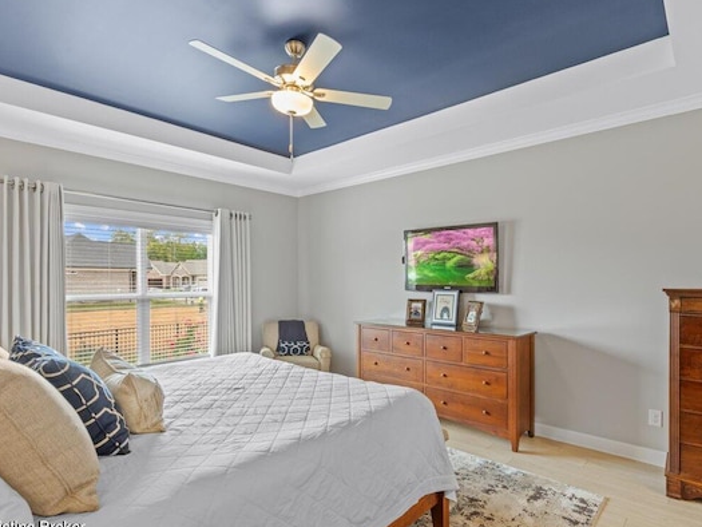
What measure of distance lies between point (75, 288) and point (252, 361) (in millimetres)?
1849

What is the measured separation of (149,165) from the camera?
13.6ft

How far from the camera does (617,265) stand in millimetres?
3105

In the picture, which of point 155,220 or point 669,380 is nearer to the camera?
point 669,380

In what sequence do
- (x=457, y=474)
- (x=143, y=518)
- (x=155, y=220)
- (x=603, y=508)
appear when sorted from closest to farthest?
1. (x=143, y=518)
2. (x=603, y=508)
3. (x=457, y=474)
4. (x=155, y=220)

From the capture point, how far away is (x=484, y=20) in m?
2.27

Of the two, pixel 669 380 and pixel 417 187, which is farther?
pixel 417 187

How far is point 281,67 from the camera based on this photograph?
7.78ft

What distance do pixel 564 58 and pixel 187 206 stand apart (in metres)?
3.57

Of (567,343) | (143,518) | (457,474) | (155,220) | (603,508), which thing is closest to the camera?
(143,518)

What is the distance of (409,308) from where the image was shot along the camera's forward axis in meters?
4.08

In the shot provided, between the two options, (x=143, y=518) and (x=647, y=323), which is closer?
(x=143, y=518)

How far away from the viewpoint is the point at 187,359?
14.7 feet

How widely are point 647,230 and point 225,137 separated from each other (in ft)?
11.8

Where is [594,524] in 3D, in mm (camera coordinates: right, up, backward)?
(1303, -1398, -2233)

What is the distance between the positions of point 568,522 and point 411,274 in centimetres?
248

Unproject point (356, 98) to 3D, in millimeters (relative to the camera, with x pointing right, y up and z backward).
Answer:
(33, 942, -2443)

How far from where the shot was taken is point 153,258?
4.29 metres

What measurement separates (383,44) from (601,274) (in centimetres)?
229

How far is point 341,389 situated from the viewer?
93.5 inches

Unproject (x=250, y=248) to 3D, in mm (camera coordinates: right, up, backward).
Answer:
(-1146, 176, -4937)

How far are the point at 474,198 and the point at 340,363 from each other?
2499 mm

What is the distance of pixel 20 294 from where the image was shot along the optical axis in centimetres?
333
